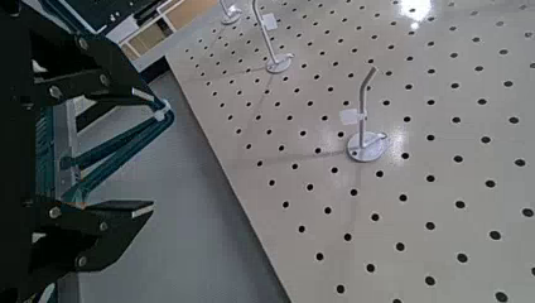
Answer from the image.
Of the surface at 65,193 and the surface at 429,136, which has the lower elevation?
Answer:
surface at 429,136
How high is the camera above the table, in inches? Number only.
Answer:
9.6
